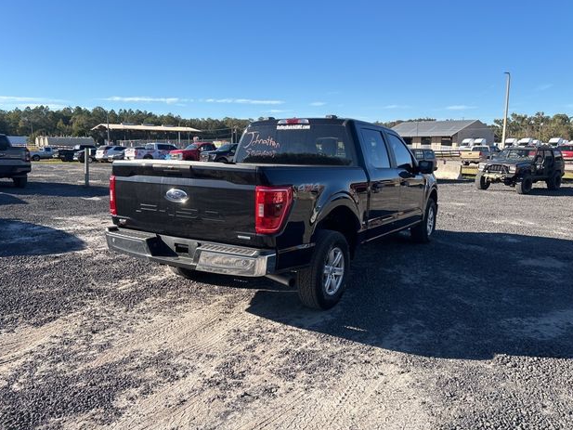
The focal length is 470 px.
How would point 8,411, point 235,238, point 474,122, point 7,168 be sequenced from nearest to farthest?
point 8,411 → point 235,238 → point 7,168 → point 474,122

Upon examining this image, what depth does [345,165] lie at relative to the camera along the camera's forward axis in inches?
216

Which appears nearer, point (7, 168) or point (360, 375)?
point (360, 375)

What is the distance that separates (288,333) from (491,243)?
5419 mm

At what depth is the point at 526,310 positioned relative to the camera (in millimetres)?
4847

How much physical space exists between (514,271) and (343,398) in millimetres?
4250

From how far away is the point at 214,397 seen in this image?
3122 millimetres

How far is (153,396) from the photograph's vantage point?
123 inches

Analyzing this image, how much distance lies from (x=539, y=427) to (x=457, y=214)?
31.8ft

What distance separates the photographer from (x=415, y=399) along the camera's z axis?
3.14m

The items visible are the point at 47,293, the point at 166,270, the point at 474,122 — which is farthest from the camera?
the point at 474,122

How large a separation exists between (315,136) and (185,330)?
9.31 ft

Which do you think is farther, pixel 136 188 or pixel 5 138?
pixel 5 138

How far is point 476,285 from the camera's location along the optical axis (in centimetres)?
568

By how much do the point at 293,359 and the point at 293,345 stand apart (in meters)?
0.27

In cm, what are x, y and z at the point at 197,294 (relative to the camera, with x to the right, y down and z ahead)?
(-99, 88, 516)

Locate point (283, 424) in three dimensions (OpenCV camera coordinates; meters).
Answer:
(-0.02, 1.27, 2.82)

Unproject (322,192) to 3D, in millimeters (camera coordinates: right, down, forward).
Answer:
(348, -215, 4488)

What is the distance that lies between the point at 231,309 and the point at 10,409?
7.18 ft

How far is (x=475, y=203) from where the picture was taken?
14318 mm

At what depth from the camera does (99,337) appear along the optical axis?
4.02 meters

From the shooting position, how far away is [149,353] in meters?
3.74

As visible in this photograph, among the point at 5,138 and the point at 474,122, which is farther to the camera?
the point at 474,122
